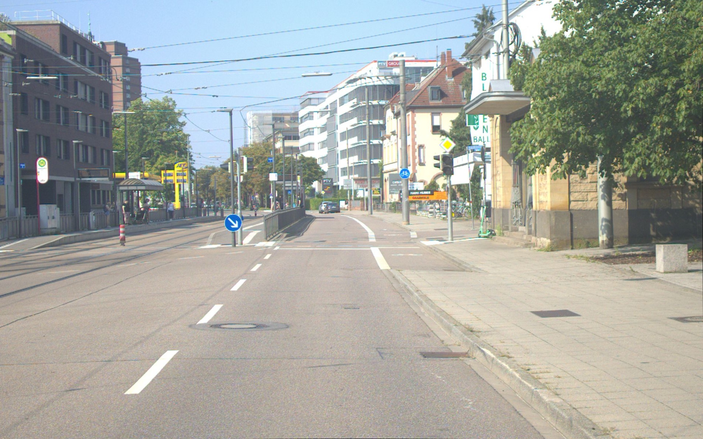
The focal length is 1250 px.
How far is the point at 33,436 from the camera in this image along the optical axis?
335 inches

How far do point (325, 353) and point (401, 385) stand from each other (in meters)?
2.27

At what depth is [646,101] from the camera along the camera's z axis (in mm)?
24141

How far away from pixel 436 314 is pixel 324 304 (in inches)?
86.7

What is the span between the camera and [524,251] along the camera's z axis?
34.2 metres

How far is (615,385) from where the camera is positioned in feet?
32.4

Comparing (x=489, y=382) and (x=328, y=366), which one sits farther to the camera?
(x=328, y=366)

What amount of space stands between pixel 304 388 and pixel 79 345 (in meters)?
4.27

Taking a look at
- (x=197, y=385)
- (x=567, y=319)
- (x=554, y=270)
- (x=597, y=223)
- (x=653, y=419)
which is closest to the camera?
(x=653, y=419)

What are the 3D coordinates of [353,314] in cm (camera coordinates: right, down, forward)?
(7, 139, 1758)

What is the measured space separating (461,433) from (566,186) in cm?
2470

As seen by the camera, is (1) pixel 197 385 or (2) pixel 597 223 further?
(2) pixel 597 223

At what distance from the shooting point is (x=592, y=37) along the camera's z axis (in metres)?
28.0

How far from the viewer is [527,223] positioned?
40.1 m

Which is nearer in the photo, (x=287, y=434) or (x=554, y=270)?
(x=287, y=434)

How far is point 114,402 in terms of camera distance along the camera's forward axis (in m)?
9.95

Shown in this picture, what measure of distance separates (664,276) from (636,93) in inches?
166

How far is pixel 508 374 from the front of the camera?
36.4 ft

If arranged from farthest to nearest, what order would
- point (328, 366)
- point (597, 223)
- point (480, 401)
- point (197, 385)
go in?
point (597, 223) → point (328, 366) → point (197, 385) → point (480, 401)

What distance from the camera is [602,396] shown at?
30.4 ft

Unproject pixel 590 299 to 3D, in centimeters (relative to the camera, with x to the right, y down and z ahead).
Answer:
(350, 121, 1817)

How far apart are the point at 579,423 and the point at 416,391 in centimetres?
233

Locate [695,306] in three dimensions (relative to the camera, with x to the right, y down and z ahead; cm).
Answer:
(464, 121, 1677)
